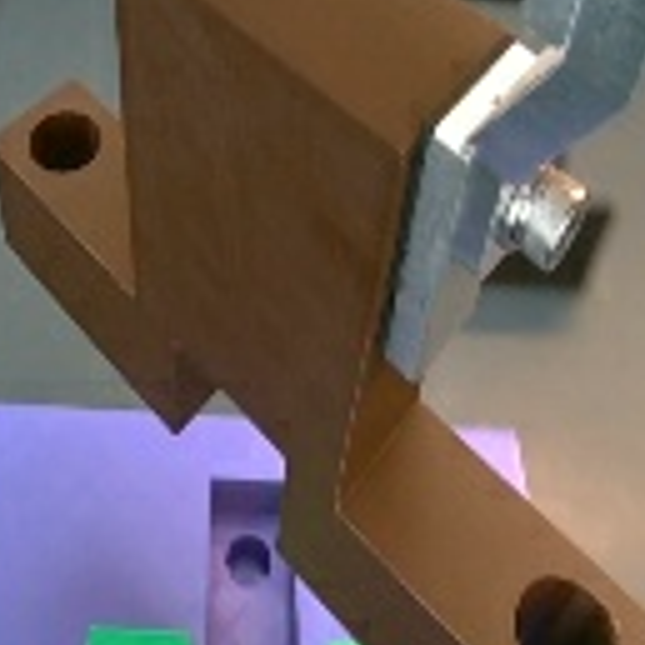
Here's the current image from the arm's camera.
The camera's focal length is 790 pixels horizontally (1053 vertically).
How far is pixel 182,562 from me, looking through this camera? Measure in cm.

29.5

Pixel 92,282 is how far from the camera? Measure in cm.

20.7

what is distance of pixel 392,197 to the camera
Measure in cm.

11.9

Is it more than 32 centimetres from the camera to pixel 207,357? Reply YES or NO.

NO.

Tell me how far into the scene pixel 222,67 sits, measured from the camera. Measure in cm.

13.3

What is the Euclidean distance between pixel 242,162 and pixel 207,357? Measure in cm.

5.0

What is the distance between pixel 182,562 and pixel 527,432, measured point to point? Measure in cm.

20.2

